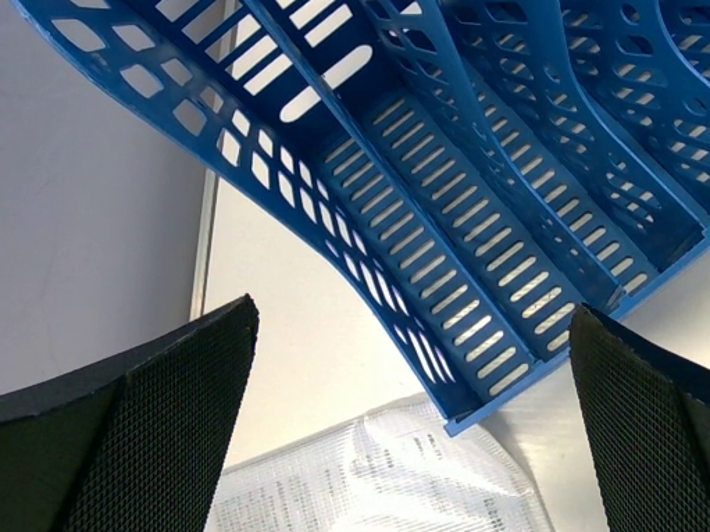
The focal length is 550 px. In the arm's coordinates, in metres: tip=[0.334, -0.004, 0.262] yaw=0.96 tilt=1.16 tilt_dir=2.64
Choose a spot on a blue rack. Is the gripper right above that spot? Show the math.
Blue rack: at (509, 110)
Spot straight below the gripper: (508, 363)
Offset right in the image: about 0.006 m
Offset up in the image: about 0.192 m
Image right, in the arm's axes = (cos(yaw), sin(yaw)) = (cos(0.96), sin(0.96)) = (0.574, 0.819)
Image up, in the arm's axes = (-sin(yaw), cos(yaw)) = (-0.819, 0.574)
Move = offset right * image right + offset up * image up = 0.006 * (0.574, 0.819) + 0.192 * (-0.819, 0.574) = (-0.154, 0.115) m
Goal = tip + move = (0.334, -0.004) + (-0.154, 0.115) = (0.180, 0.111) m
Distance to move = sqrt((-0.154)^2 + 0.115^2) = 0.192 m
Lined up (within 0.02 m)? 0.192 >= 0.02, so no
